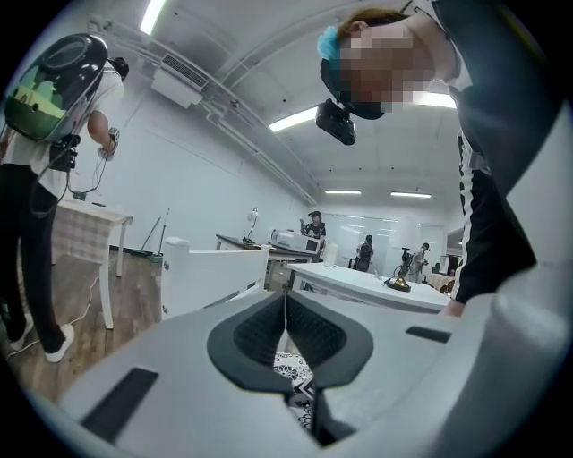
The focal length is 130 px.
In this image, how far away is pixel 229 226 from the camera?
10.446ft

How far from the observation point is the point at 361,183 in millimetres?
4738

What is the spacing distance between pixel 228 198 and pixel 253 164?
4.009ft

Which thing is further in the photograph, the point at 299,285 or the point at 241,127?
the point at 241,127

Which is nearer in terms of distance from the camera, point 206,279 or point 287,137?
point 206,279

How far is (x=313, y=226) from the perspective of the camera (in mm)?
2446

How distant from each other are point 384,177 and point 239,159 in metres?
4.644

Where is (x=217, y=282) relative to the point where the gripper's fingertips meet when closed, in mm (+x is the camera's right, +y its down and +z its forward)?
(-134, 54, 116)

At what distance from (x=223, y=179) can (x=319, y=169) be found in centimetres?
344.5

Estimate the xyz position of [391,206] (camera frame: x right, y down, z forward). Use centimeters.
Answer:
(388.0, -69.0, 411.0)

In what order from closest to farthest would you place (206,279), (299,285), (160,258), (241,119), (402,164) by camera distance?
(206,279)
(299,285)
(160,258)
(241,119)
(402,164)

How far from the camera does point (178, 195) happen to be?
2.153 m

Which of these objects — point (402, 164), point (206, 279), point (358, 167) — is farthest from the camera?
point (358, 167)

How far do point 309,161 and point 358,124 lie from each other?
2.147 m

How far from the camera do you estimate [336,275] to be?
72.2cm

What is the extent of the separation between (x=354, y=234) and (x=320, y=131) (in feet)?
12.084

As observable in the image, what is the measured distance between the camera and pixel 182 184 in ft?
7.116

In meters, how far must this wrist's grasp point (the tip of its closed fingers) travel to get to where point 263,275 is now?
0.371

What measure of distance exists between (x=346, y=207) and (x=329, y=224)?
3.175 ft

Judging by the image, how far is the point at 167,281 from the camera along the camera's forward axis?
13.2 centimetres

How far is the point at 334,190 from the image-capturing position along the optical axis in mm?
4433

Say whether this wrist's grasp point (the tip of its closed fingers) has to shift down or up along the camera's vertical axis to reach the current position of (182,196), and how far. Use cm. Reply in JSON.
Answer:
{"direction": "up", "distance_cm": 61.3}

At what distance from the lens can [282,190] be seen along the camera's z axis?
4.631 metres

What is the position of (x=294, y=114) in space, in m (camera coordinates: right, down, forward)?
(0.150, -1.770, 1.778)

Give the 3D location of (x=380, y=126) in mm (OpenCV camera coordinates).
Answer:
(2122, -2180, 2189)

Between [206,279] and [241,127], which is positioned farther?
[241,127]

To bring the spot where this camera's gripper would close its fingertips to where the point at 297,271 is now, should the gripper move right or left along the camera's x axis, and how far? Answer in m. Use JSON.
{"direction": "right", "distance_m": 0.068}
